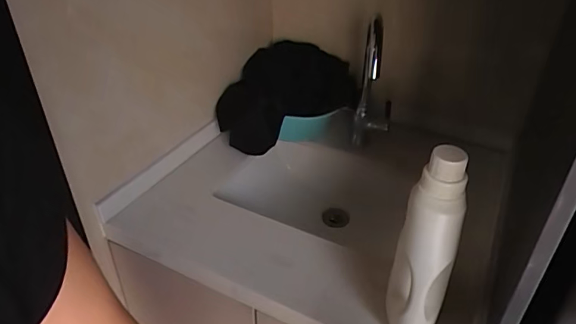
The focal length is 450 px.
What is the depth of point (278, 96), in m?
1.010
